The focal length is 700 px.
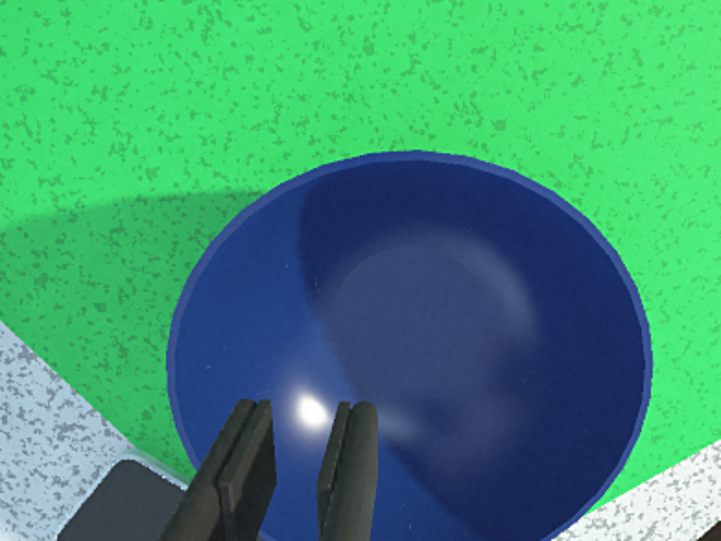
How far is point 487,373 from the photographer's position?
0.319 m

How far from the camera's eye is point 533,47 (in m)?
0.278

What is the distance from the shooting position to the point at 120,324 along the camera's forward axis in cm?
32.9

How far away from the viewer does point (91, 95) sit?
29.6 centimetres

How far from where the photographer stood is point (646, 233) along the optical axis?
0.983 feet

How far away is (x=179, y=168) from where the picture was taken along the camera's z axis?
11.95 inches

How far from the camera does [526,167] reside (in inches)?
11.56

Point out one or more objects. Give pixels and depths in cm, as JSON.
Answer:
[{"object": "phone", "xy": [131, 528], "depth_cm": 35.8}, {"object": "bowl", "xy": [428, 335], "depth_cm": 31.7}]

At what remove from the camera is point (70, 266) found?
0.321 metres
